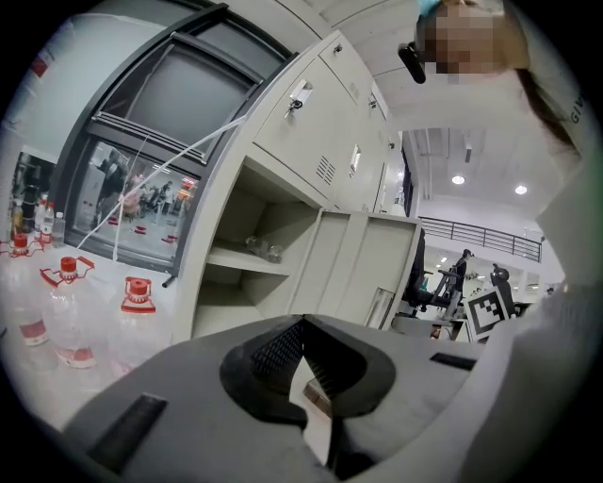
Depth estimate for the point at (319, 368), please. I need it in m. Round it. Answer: 0.08 m
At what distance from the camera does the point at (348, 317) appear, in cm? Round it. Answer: 32 cm
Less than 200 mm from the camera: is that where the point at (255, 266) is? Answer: no
